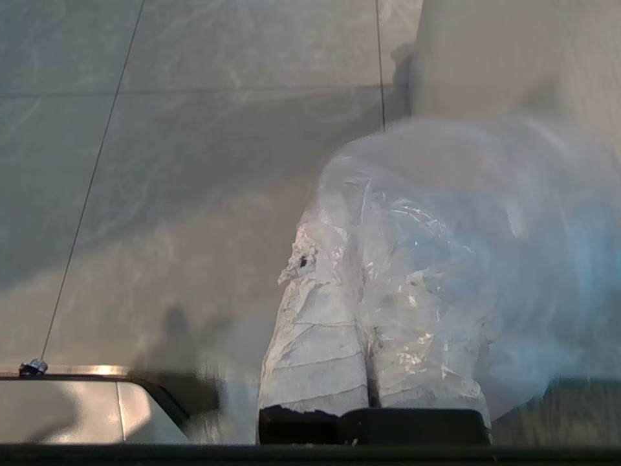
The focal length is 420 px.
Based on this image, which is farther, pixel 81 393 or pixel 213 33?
pixel 213 33

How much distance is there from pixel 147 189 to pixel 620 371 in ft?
2.989

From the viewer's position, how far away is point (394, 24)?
1013 mm

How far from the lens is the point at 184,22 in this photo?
1.061 m

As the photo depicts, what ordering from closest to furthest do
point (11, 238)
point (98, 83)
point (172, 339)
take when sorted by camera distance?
1. point (172, 339)
2. point (11, 238)
3. point (98, 83)

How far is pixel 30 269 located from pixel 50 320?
0.387 ft

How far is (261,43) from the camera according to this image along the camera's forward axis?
1011mm

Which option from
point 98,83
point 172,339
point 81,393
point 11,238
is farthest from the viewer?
point 98,83

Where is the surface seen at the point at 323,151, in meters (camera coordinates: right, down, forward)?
(0.027, -0.170, 0.867)

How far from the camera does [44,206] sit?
0.850 metres

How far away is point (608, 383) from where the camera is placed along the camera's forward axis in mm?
650

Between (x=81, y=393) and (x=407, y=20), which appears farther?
(x=407, y=20)

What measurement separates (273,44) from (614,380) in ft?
3.170

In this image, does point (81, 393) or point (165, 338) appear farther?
point (165, 338)

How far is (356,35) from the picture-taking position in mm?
1006

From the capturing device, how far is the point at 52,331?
73.9 cm

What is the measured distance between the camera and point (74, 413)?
1.334ft

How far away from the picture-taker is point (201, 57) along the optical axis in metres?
1.002

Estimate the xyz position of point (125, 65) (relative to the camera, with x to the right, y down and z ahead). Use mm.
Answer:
(-450, -407, 1007)

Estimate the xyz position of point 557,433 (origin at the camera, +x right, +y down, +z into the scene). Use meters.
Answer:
(0.377, 0.306, 0.624)

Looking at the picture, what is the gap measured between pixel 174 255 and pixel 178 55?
1.738 ft

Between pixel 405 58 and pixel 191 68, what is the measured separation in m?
0.505

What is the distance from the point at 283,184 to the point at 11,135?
64.1cm
